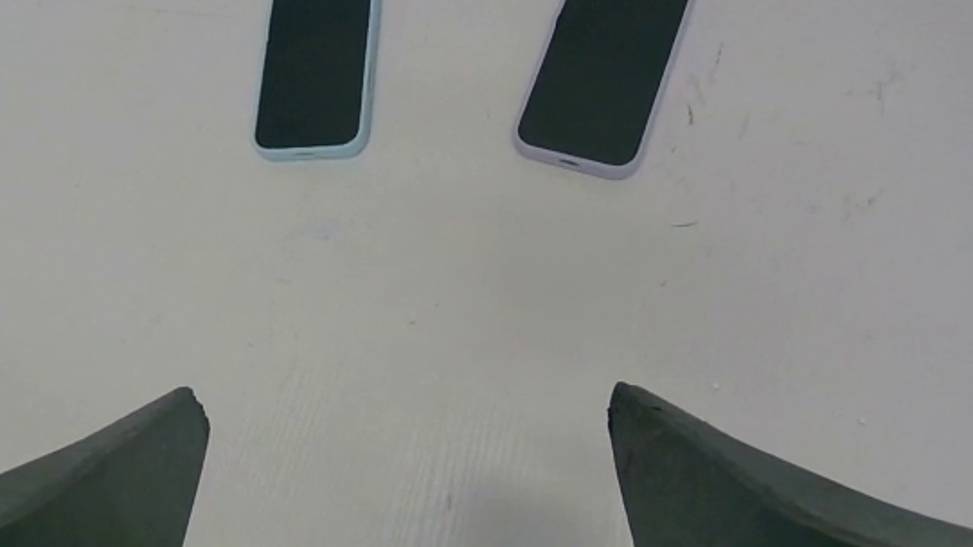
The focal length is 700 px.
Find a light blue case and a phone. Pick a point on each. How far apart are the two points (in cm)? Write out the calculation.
Light blue case: at (281, 155), depth ≈ 44.6 cm
Phone: at (589, 107), depth ≈ 40.5 cm
Gap across the image ≈ 18.6 cm
Depth gap = 44.6 − 40.5 = 4.1 cm
Distance = √(gap across the image² + depth gap²) = √(18.6² + 4.1²) = 19.0 cm
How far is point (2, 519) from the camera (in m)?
0.08
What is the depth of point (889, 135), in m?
0.38
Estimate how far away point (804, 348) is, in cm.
35.9
